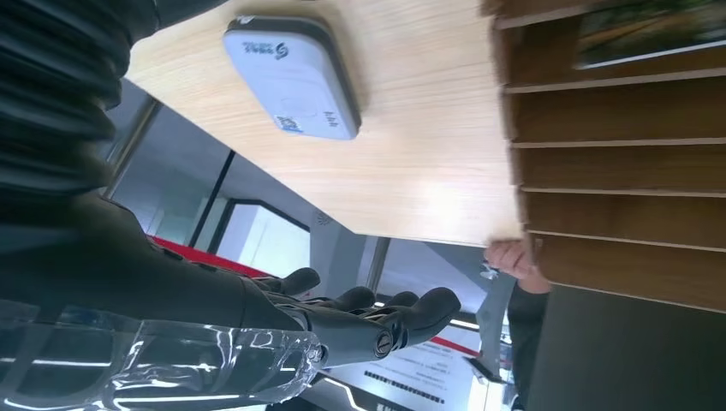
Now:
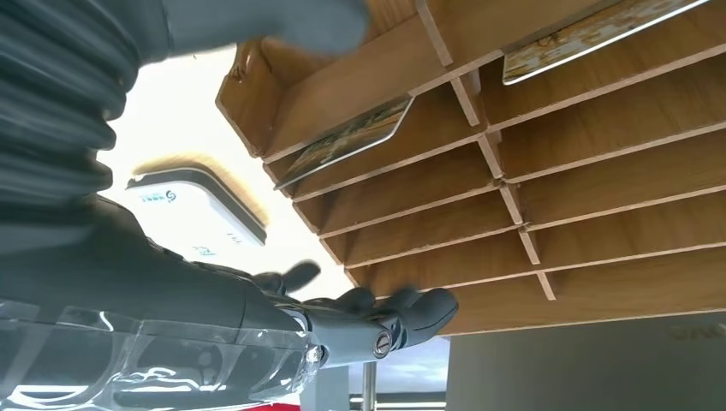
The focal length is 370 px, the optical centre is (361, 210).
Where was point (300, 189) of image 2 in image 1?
[524, 75]
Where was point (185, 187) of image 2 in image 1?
[301, 43]
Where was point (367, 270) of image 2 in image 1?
[535, 196]
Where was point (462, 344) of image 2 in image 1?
[573, 296]
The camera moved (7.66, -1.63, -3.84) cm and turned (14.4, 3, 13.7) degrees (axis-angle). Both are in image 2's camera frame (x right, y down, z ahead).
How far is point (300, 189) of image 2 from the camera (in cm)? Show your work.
Same point in image 1: (524, 75)
Lens distortion: small
Corrected for the turn = (524, 75) rotated by (-14.4, -3, -13.7) degrees = (469, 145)
Disparity in x = 469 - 300 = 169 px
Pixels from centre = 469 - 361 = 108 px
Depth = (focal length * move right - pixels from centre * move ahead) / disparity = (370 * 7.66 - 108 * (-3.84)) / 169 = (2834.2 - (-414.72)) / 169 = 3248.92 / 169 = 19.2 cm
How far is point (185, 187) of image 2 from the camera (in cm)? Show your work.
Same point in image 1: (301, 43)
Lens distortion: small
Corrected for the turn = (301, 43) rotated by (-14.4, -3, -13.7) degrees = (261, 163)
Disparity in x = 261 - 185 = 76 px
Pixels from centre = 261 - 361 = -100 px
Depth = (focal length * move right - pixels from centre * move ahead) / disparity = (370 * 7.66 - (-100) * (-3.84)) / 76 = (2834.2 - 384) / 76 = 2450.2 / 76 = 32.2 cm
